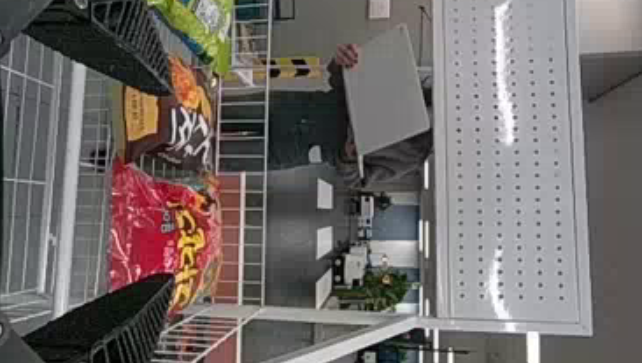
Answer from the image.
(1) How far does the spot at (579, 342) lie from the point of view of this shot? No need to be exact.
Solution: 2.8 m
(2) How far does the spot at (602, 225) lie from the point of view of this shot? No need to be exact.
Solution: 2.5 m
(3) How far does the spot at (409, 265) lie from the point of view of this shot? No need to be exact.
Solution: 9.4 m
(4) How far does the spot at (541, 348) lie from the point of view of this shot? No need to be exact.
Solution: 3.4 m
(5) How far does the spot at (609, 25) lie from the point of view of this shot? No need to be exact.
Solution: 2.0 m
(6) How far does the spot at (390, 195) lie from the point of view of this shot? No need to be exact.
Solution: 10.0 m
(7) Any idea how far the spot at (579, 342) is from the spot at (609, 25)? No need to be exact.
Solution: 2.2 m
